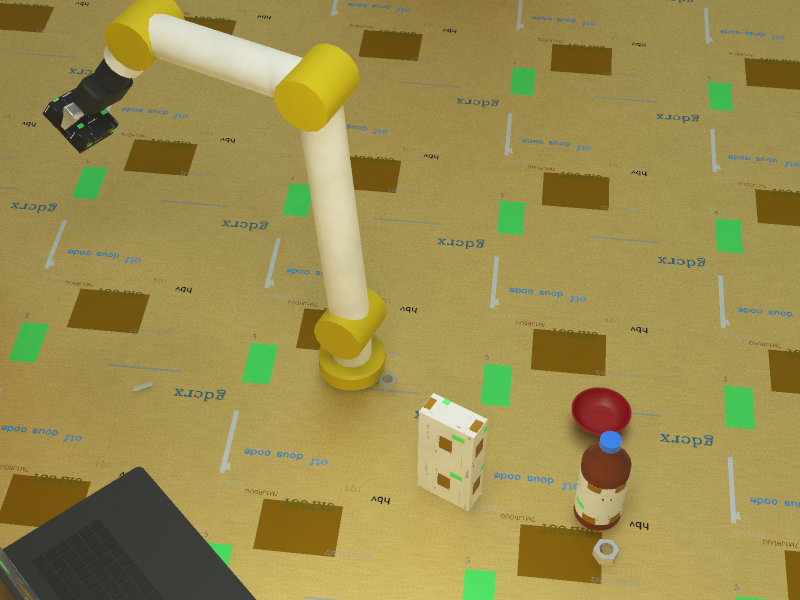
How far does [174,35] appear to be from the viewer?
6.425ft

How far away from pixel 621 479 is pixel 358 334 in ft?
1.490

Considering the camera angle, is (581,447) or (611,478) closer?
(611,478)

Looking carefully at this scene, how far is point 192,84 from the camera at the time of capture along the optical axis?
273.2cm

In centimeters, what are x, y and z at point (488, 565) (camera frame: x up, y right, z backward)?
(-38.1, 12.7, -201.1)

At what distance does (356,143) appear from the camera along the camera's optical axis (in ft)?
8.592

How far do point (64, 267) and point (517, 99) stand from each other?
91.9cm

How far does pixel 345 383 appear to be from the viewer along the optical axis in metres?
2.207

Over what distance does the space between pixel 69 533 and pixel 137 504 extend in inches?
4.13

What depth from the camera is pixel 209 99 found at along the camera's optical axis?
270.2 cm

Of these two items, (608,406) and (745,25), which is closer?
(608,406)

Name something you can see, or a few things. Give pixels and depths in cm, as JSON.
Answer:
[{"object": "box", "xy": [82, 127], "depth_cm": 212.8}, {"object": "bottle", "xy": [602, 483], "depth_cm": 196.4}]

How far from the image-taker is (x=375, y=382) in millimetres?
2229

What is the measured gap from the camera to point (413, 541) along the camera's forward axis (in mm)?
2038

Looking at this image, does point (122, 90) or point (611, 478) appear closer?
point (611, 478)

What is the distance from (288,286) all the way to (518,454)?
50.8 cm

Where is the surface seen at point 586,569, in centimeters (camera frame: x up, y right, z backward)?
(-38.6, 26.7, -200.8)

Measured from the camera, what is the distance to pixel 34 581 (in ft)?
6.485
